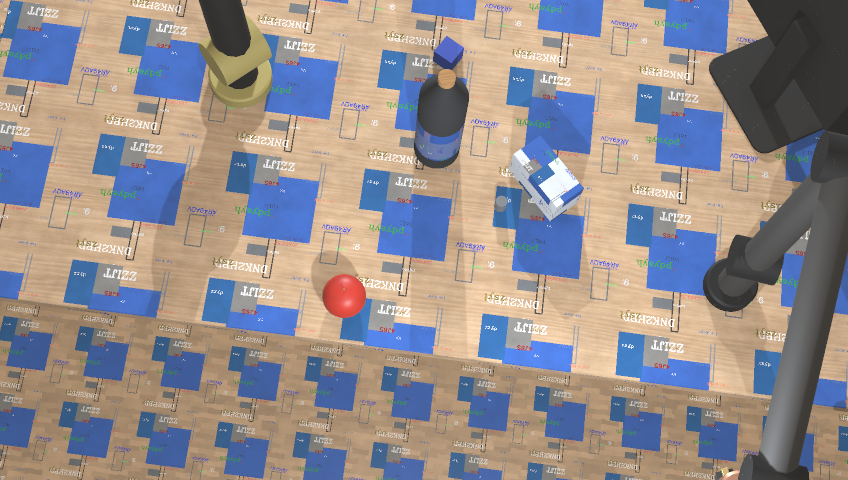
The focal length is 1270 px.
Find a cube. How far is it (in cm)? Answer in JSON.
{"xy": [448, 53], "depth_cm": 245.7}
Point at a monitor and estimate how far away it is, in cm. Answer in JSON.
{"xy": [797, 56], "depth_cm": 228.1}
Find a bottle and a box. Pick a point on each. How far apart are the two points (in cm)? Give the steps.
Bottle: pixel (440, 119), depth ≈ 220.6 cm
Box: pixel (545, 178), depth ≈ 234.3 cm
Gap across the image ≈ 21.8 cm
Depth gap = 234.3 - 220.6 = 13.7 cm
Straight-line distance = √(gap across the image² + depth gap²) = √(21.8² + 13.7²) = 25.7 cm
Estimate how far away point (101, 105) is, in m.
2.435
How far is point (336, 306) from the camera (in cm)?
226.7
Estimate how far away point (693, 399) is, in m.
3.137
